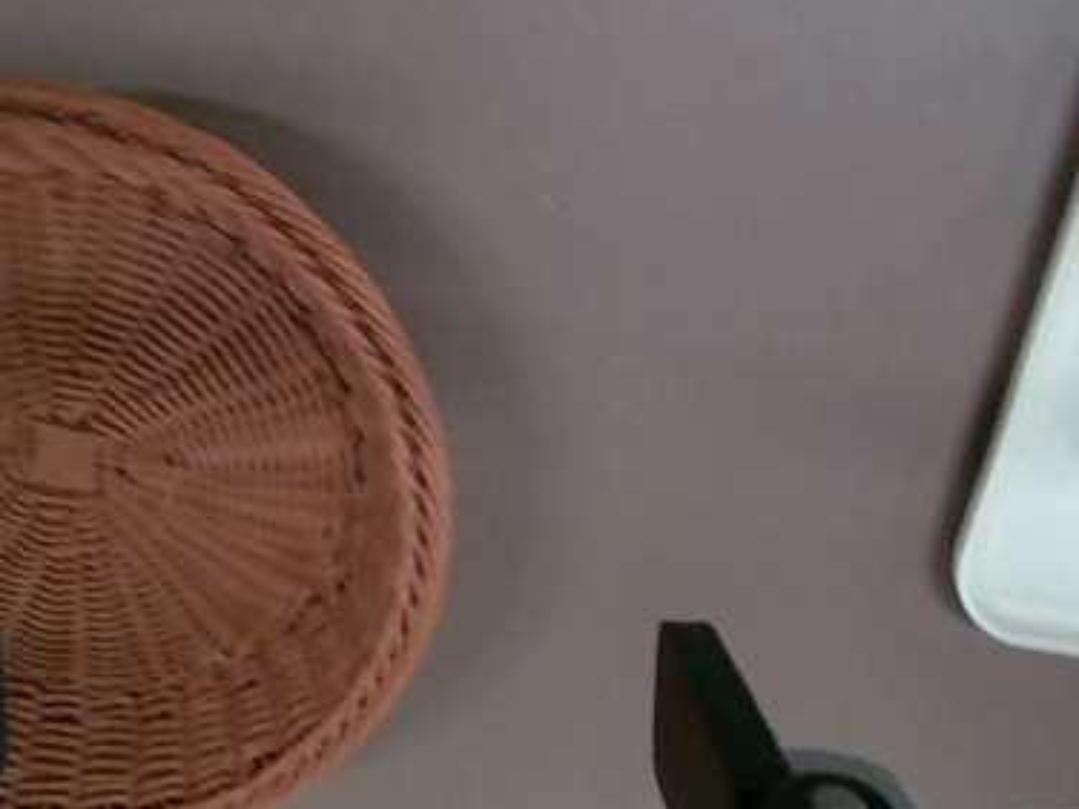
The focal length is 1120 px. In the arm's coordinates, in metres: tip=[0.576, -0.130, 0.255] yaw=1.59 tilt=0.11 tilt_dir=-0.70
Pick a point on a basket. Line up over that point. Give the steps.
Basket: pixel (1, 351)
Where the gripper would land: (433, 252)
Gap right in the image ≈ -0.165 m
Gap up in the image ≈ -0.039 m
Image right, in the arm's axes = (cos(yaw), sin(yaw)) = (cos(1.59), sin(1.59)) = (-0.019, 1.000)
Image up, in the arm's axes = (-sin(yaw), cos(yaw)) = (-1.000, -0.019)
Move = gap right · image right + gap up · image up = -0.165 · (-0.019, 1.000) + (-0.039) · (-1.000, -0.019) = (0.042, -0.164) m
Target = tip + move = (0.576, -0.130) + (0.042, -0.164) = (0.618, -0.294) m
Distance to move = √(0.042² + (-0.164)²) = 0.169 m
Lined up before the move (within 0.02 m)? 0.169 ≥ 0.02, so no
